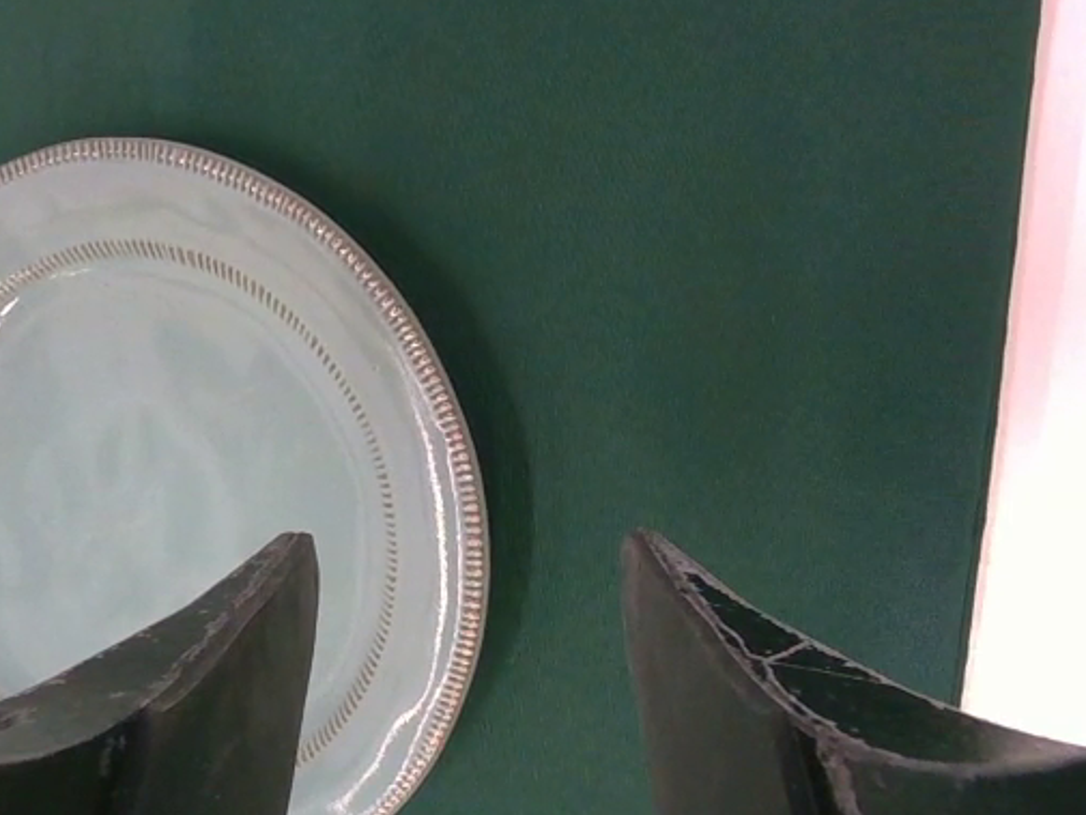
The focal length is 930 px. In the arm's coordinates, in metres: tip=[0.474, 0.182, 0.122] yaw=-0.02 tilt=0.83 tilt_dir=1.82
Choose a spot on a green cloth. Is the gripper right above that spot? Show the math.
Green cloth: pixel (730, 248)
Going straight down, the gripper lands at: (575, 471)
Offset right in the image: about 0.038 m
Offset up in the image: about 0.057 m
Image right, in the arm's axes = (cos(yaw), sin(yaw)) = (cos(-0.02), sin(-0.02)) = (1.000, -0.020)
Image up, in the arm's axes = (-sin(yaw), cos(yaw)) = (0.020, 1.000)
Move = offset right * image right + offset up * image up = 0.038 * (1.000, -0.020) + 0.057 * (0.020, 1.000) = (0.039, 0.056) m
New position = tip + move = (0.474, 0.182) + (0.039, 0.056) = (0.513, 0.238) m
Distance to move = sqrt(0.039^2 + 0.056^2) = 0.068 m
Lined up (within 0.02 m)? 0.068 >= 0.02, so no
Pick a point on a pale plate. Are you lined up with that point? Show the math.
Pale plate: pixel (104, 441)
Going straight down, the gripper lands at: (575, 471)
Offset right in the image: about -0.144 m
Offset up in the image: about 0.004 m
Image right, in the arm's axes = (cos(yaw), sin(yaw)) = (cos(-0.02), sin(-0.02)) = (1.000, -0.020)
Image up, in the arm's axes = (-sin(yaw), cos(yaw)) = (0.020, 1.000)
Move = offset right * image right + offset up * image up = -0.144 * (1.000, -0.020) + 0.004 * (0.020, 1.000) = (-0.144, 0.007) m
New position = tip + move = (0.474, 0.182) + (-0.144, 0.007) = (0.330, 0.189) m
Distance to move = sqrt((-0.144)^2 + 0.007^2) = 0.144 m
Lined up (within 0.02 m)? 0.144 >= 0.02, so no
